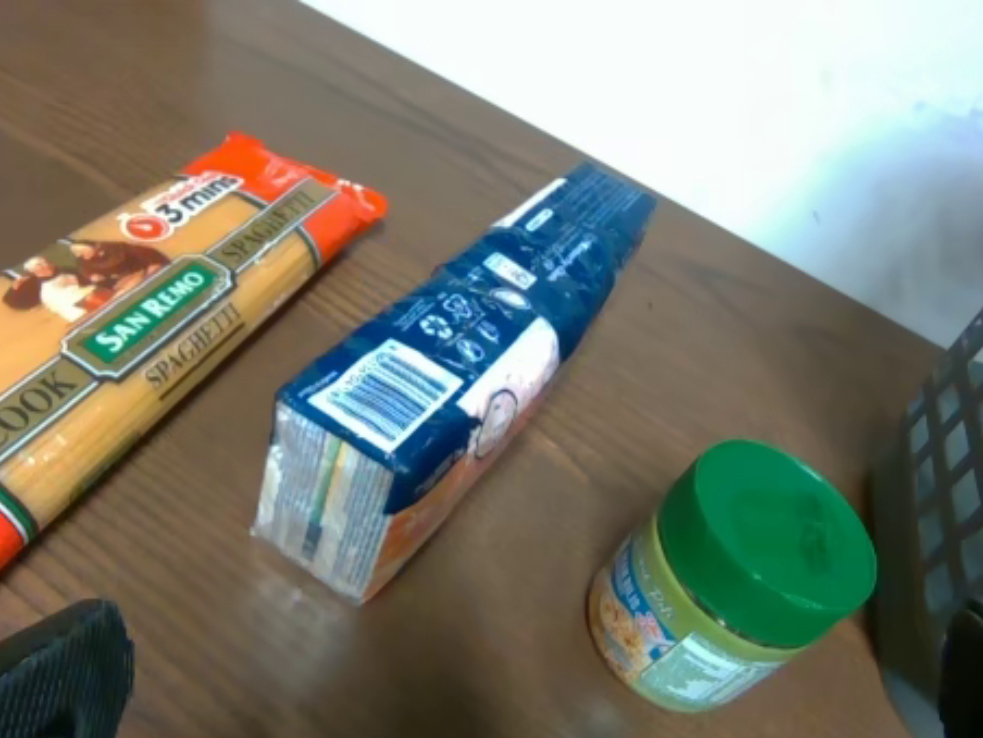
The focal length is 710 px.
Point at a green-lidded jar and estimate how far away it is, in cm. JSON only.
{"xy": [740, 577], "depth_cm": 21.1}
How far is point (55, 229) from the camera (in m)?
0.334
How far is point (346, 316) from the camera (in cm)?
35.7
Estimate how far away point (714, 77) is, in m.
0.520
